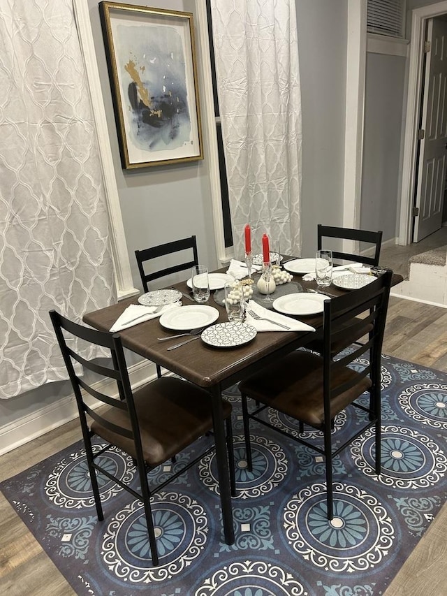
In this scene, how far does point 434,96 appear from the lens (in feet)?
15.0

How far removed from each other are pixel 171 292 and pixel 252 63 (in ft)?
5.67

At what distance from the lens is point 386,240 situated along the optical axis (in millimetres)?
4832

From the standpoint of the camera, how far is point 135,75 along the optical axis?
7.87 ft

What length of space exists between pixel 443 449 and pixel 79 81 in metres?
2.46

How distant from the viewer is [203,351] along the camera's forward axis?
154 cm

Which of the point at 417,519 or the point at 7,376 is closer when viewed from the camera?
the point at 417,519

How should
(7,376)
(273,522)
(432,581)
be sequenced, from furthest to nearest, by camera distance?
(7,376), (273,522), (432,581)

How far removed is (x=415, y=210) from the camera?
4.85 m

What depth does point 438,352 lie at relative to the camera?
2.88m

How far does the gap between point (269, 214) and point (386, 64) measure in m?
2.23

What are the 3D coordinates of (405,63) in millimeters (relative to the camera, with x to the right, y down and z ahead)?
(1827, -2349, 4410)

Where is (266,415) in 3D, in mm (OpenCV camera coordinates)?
(237, 648, 2426)

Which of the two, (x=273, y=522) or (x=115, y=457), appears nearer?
(x=273, y=522)

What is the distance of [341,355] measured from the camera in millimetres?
2990

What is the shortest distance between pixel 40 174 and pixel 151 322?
0.94m

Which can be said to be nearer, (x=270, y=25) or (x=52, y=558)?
(x=52, y=558)

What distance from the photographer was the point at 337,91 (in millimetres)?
3730

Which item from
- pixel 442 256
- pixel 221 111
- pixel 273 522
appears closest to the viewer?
pixel 273 522

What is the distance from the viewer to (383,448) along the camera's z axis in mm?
2105

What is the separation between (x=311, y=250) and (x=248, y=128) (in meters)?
1.30

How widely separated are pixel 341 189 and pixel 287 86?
1262mm

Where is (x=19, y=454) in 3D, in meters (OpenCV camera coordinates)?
(-1.07, 0.82, 2.30)
